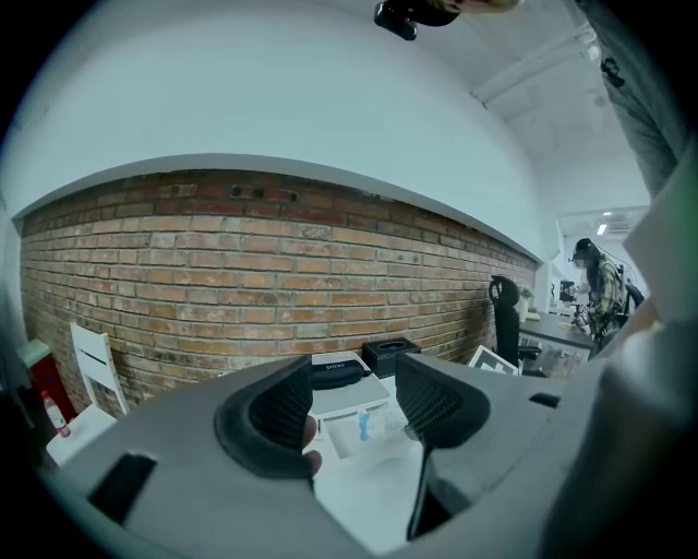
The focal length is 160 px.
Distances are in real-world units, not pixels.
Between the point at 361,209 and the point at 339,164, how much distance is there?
0.205 metres

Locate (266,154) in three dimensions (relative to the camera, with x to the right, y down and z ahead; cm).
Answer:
(-21.8, -31.8, 34.0)

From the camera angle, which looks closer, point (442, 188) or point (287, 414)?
point (287, 414)

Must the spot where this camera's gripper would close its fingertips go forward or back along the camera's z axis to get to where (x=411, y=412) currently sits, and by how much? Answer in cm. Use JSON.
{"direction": "back", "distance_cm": 3.8}

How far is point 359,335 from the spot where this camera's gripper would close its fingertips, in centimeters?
53.3

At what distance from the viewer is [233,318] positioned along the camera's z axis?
1.496 feet

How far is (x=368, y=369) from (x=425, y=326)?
42.5cm

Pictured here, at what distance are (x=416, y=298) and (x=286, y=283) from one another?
0.542 metres

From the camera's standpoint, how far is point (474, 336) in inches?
36.36

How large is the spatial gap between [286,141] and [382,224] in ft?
1.426

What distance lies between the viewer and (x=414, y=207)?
682mm

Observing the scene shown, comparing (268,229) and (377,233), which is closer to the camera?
(268,229)

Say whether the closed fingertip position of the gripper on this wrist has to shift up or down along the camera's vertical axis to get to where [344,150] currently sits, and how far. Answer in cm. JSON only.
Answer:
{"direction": "up", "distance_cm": 42.6}

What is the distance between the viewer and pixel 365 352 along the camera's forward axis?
22.96 inches

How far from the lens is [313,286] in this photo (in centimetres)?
54.5

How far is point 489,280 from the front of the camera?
0.958 m

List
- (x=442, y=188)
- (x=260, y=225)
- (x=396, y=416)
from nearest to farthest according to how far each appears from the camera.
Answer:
(x=396, y=416) → (x=260, y=225) → (x=442, y=188)

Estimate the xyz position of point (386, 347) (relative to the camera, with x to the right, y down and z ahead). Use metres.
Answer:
(0.135, 0.267, 0.589)

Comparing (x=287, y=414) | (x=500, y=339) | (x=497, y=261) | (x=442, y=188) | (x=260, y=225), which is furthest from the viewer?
(x=497, y=261)

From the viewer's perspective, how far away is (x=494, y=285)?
80.6 centimetres

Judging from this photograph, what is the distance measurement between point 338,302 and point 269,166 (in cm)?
48.9

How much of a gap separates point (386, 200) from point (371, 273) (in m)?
0.308

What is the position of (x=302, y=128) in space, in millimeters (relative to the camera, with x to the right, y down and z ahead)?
(-137, -424, 362)

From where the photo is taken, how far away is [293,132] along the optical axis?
14.02 inches

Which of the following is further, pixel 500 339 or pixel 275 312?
pixel 500 339

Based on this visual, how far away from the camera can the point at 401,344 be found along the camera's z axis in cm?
61.6

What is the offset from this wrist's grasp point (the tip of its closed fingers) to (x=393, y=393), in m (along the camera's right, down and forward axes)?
(0.124, 0.313, 0.338)
